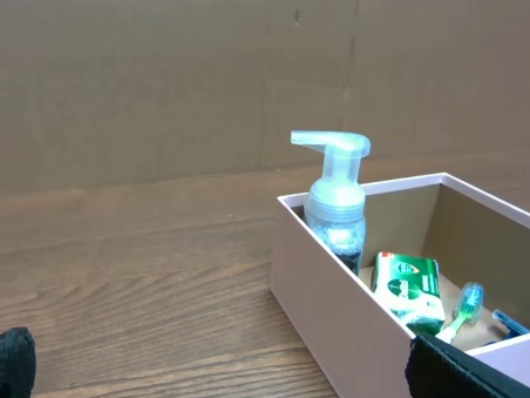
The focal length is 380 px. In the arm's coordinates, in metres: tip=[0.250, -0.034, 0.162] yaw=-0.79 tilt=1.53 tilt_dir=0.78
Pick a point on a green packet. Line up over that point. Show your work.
Green packet: pixel (406, 275)
Spot straight below the gripper: below the image
Offset right in the image ≈ 0.172 m
Offset up in the image ≈ 0.215 m
Image right, in the arm's axes = (cos(yaw), sin(yaw)) = (cos(-0.79), sin(-0.79)) = (0.704, -0.710)
Image up, in the arm's axes = (-sin(yaw), cos(yaw)) = (0.710, 0.704)
Move = offset right × image right + offset up × image up = 0.172 × (0.704, -0.710) + 0.215 × (0.710, 0.704) = (0.274, 0.029) m
Goal = tip + move = (0.250, -0.034) + (0.274, 0.029) = (0.524, -0.005) m
Length of the move = √(0.274² + 0.029²) = 0.276 m
Lined up to begin with (within 0.02 m)? 0.276 ≥ 0.02, so no
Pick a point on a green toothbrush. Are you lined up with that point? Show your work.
Green toothbrush: pixel (466, 312)
Spot straight below the gripper: below the image
Offset right in the image ≈ 0.215 m
Offset up in the image ≈ 0.181 m
Image right, in the arm's axes = (cos(yaw), sin(yaw)) = (cos(-0.79), sin(-0.79)) = (0.704, -0.710)
Image up, in the arm's axes = (-sin(yaw), cos(yaw)) = (0.710, 0.704)
Move = offset right × image right + offset up × image up = 0.215 × (0.704, -0.710) + 0.181 × (0.710, 0.704) = (0.280, -0.025) m
Goal = tip + move = (0.250, -0.034) + (0.280, -0.025) = (0.530, -0.059) m
Length of the move = √(0.280² + (-0.025)²) = 0.281 m
Lined up (within 0.02 m)? 0.281 ≥ 0.02, so no
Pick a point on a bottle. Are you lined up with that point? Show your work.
Bottle: pixel (333, 207)
Spot straight below the gripper: below the image
Offset right in the image ≈ 0.081 m
Offset up in the image ≈ 0.179 m
Image right, in the arm's axes = (cos(yaw), sin(yaw)) = (cos(-0.79), sin(-0.79)) = (0.704, -0.710)
Image up, in the arm's axes = (-sin(yaw), cos(yaw)) = (0.710, 0.704)
Move = offset right × image right + offset up × image up = 0.081 × (0.704, -0.710) + 0.179 × (0.710, 0.704) = (0.184, 0.069) m
Goal = tip + move = (0.250, -0.034) + (0.184, 0.069) = (0.434, 0.035) m
Length of the move = √(0.184² + 0.069²) = 0.197 m
Lined up (within 0.02 m)? 0.197 ≥ 0.02, so no
